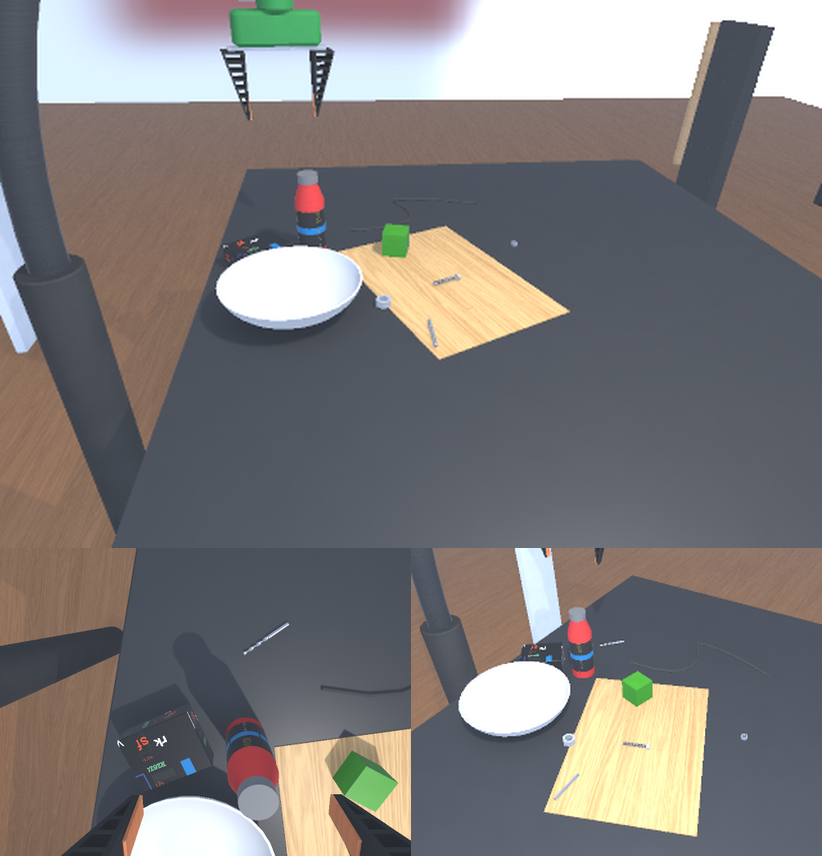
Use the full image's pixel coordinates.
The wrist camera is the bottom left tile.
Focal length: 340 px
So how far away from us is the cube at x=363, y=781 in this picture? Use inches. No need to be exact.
about 14 in

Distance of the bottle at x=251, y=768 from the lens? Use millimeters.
about 268 mm

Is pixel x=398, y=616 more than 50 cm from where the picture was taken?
no

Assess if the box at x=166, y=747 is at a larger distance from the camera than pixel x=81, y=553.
no

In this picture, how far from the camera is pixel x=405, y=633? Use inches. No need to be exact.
about 13 in

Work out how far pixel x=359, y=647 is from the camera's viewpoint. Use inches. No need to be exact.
about 14 in

